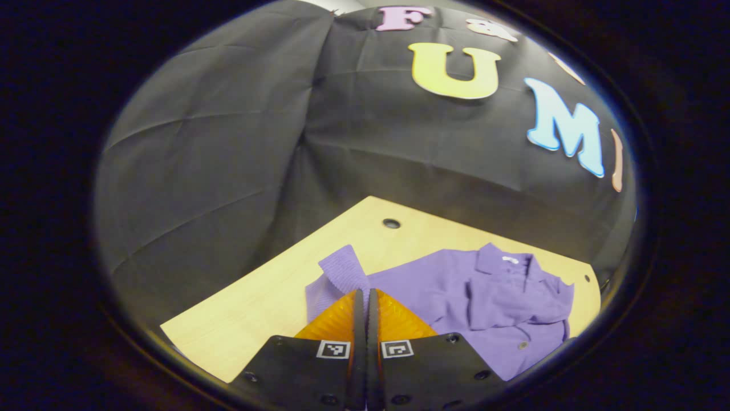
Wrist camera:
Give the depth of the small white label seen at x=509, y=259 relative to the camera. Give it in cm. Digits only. 37.2
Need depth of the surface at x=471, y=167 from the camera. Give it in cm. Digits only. 51.0
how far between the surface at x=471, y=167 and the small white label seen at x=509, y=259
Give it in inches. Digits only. 13.7
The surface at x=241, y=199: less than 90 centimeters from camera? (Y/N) Y
